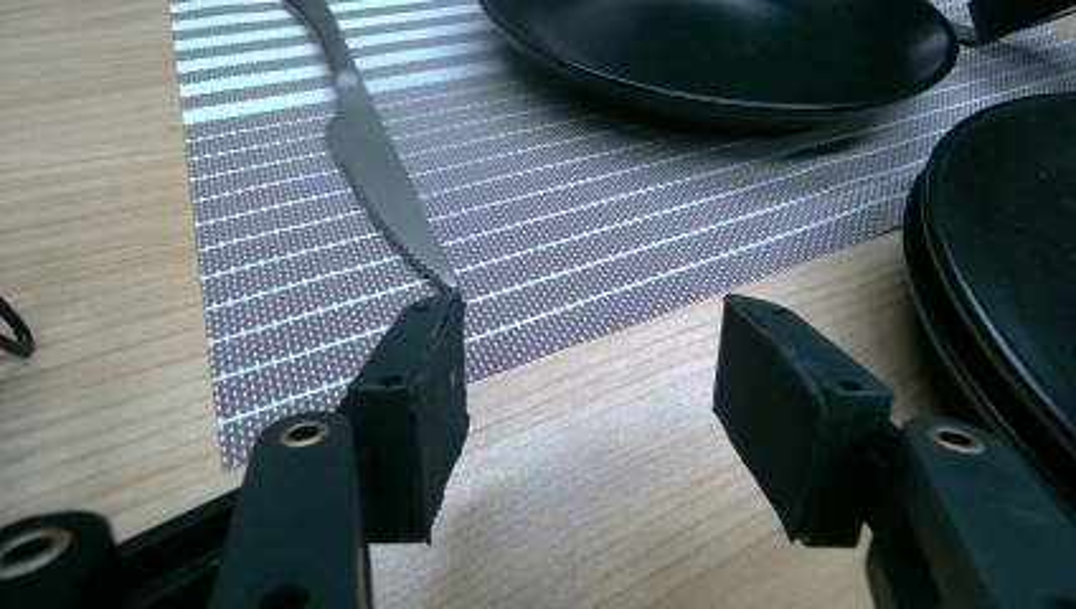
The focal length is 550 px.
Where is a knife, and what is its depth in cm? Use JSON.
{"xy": [376, 163], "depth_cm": 19.3}
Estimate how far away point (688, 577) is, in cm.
11.0
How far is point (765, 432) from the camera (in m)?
0.081
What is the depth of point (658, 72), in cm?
23.9
